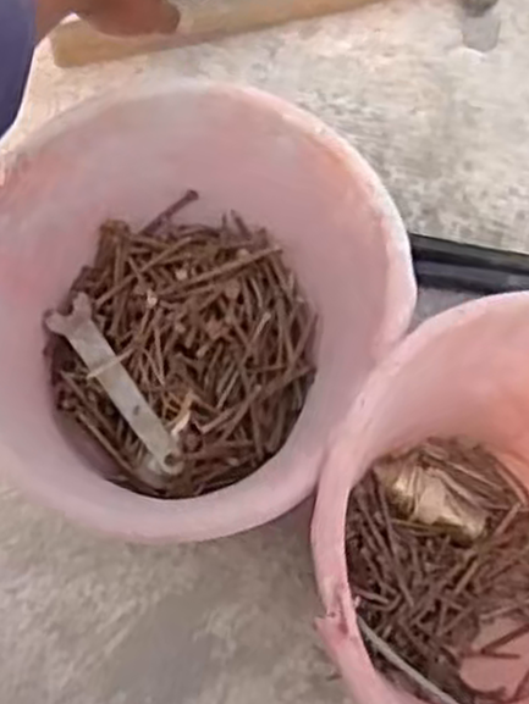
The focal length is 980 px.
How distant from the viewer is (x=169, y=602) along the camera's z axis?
24.00 inches

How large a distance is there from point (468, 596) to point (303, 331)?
0.186 metres

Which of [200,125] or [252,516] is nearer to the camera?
[252,516]

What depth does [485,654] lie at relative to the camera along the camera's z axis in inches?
24.09

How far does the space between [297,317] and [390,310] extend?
0.376 ft

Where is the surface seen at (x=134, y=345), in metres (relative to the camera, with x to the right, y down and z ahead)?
(-0.081, -0.004, 0.606)

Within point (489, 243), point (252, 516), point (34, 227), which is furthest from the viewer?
point (489, 243)

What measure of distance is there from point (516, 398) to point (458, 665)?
16.2 cm

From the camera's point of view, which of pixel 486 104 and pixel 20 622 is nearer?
pixel 20 622

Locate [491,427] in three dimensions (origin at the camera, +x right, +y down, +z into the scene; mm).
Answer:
(141, 47, 633)

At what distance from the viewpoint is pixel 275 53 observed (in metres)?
0.737

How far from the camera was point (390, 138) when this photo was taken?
28.11 inches

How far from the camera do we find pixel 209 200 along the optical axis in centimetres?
62.6

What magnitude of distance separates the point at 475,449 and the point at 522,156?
0.740 ft

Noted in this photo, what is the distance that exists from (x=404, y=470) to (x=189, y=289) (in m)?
0.172

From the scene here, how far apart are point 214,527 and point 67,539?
178 mm

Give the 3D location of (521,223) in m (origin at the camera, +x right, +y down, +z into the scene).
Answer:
(0.179, -0.091, 0.705)

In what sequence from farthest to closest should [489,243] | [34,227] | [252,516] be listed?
1. [489,243]
2. [34,227]
3. [252,516]

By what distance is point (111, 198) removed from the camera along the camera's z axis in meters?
0.597

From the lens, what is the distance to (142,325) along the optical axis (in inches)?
23.85

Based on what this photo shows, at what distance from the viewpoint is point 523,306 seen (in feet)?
1.717

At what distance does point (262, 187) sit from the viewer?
60.9cm
